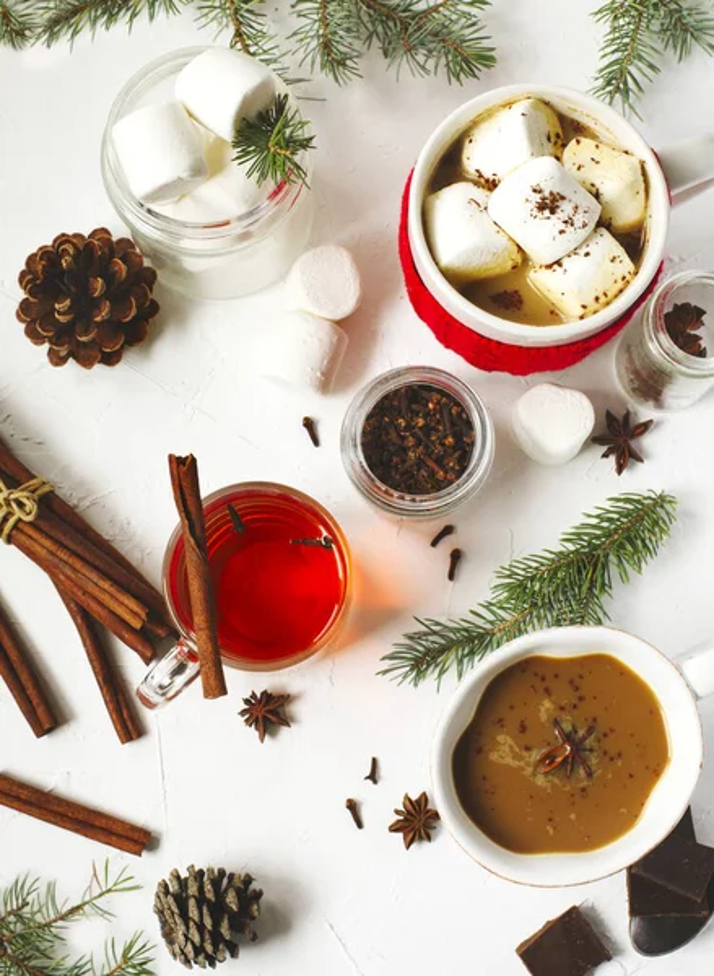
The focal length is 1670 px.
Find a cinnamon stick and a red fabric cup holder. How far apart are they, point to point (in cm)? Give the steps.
Cinnamon stick: at (199, 571), depth ≈ 57.3 cm
Red fabric cup holder: at (493, 348), depth ≈ 57.7 cm
Gap in the image plane ≈ 12.7 cm
Depth gap = 57.7 - 57.3 = 0.4 cm
Total distance = √(gap in the image plane² + depth gap²) = √(12.7² + 0.4²) = 12.7 cm
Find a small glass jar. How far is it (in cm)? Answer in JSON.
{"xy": [199, 243], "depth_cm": 58.7}
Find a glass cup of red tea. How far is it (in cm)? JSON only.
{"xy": [257, 584], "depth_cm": 61.1}
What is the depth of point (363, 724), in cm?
61.7
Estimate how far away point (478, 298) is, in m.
0.57
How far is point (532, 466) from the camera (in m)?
0.62
